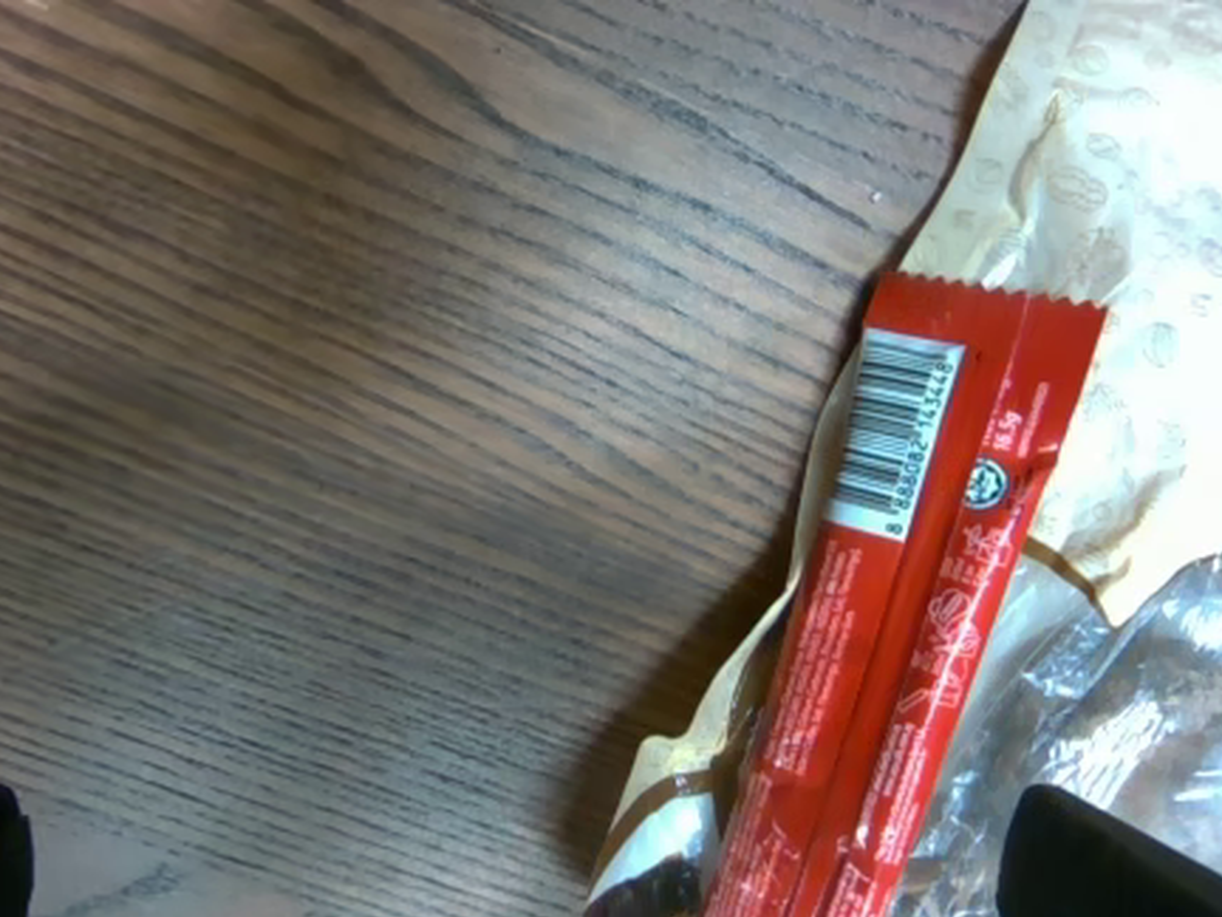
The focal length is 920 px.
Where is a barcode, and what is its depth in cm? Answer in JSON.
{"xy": [906, 366], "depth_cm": 14.8}
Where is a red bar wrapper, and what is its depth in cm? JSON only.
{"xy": [974, 358], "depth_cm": 14.4}
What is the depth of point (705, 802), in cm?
17.0
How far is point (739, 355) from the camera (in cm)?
15.9
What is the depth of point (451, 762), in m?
0.18
